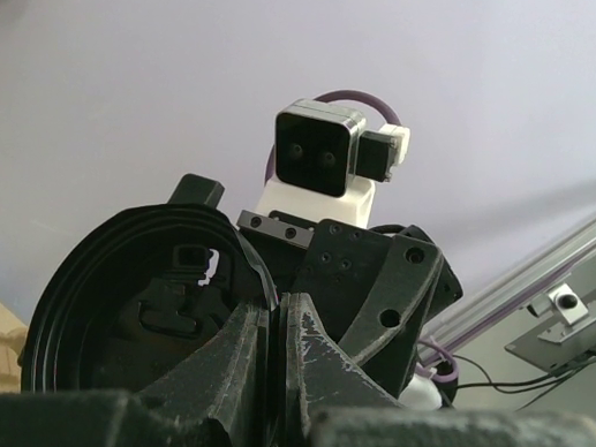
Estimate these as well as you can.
**Question:** Range to the point at x=475, y=327 in cm? Return JSON.
**Answer:** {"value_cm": 76.6}

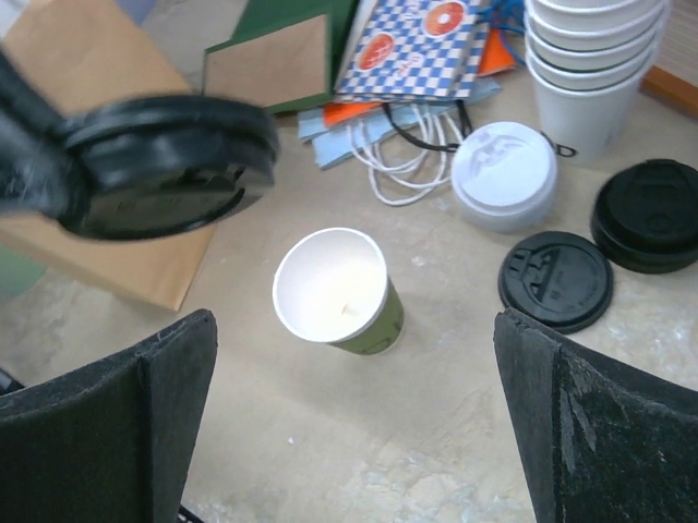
**Question:** Range to the point at x=510, y=318 in cm? Return JSON.
**Answer:** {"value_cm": 13.4}

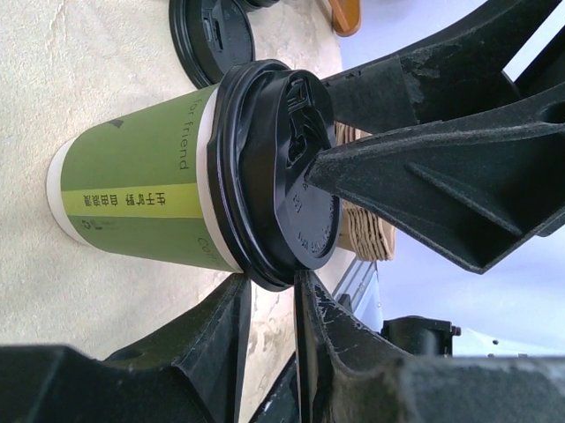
**Question:** Range to the point at x=47, y=26 in cm? Return JSON.
**Answer:** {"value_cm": 18.1}

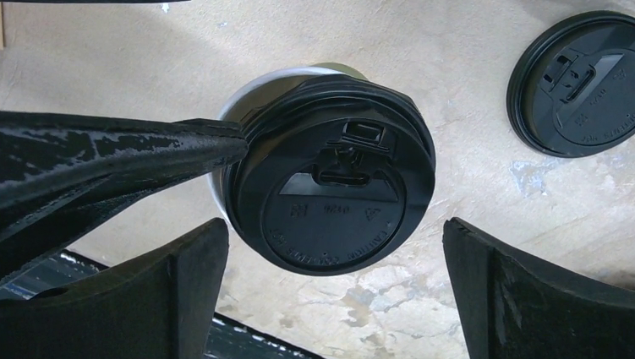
**Question:** Range to the point at x=253, y=236 in cm? Return JSON.
**Answer:** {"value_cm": 14.7}

